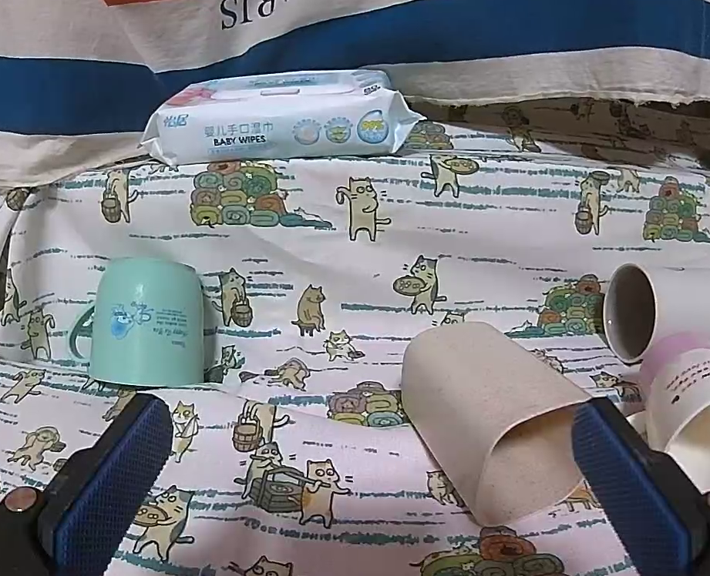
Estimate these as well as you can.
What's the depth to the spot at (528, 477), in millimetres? 239 mm
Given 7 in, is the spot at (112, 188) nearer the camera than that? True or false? false
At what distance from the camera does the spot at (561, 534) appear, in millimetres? 197 mm
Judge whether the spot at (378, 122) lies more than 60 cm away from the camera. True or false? false
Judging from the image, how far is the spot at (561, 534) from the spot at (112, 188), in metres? 0.391 m
